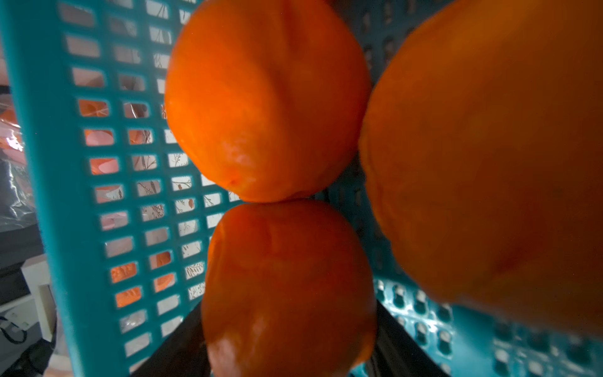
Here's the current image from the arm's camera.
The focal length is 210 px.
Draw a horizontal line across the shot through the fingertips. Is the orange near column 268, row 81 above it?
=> yes
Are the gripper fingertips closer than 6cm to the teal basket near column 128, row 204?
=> no
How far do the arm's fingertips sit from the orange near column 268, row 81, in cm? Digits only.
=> 8.6
